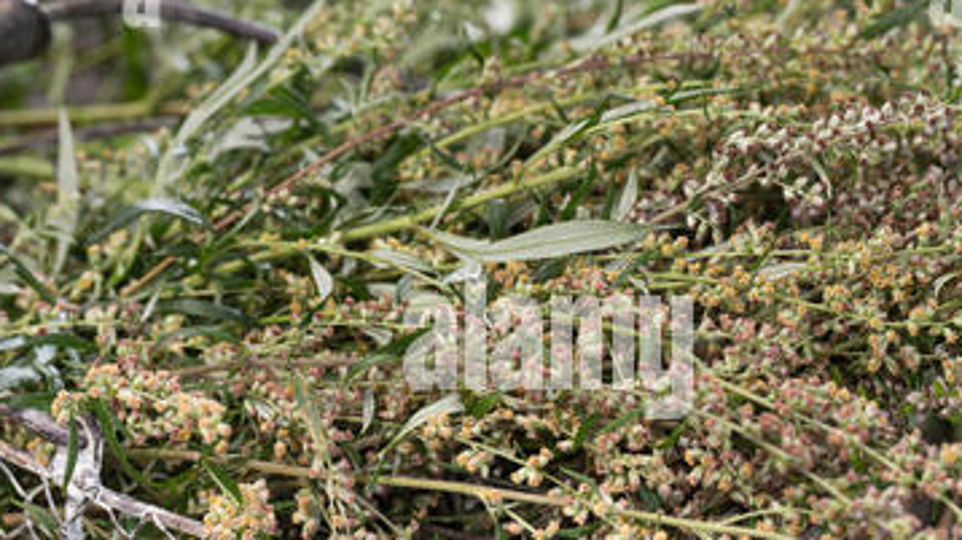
measured depth of the green leaf @ 546,240 - 52.3 centimeters
farther item, the spot at pixel 853,288 vs the spot at pixel 420,175 - the spot at pixel 420,175
lens-to-spot at pixel 576,154 distance - 56.8 centimeters
real distance the green leaf @ 546,240 to the spot at pixel 315,396 - 8.6 centimeters
the spot at pixel 315,396 distance from viewpoint - 52.9 centimeters
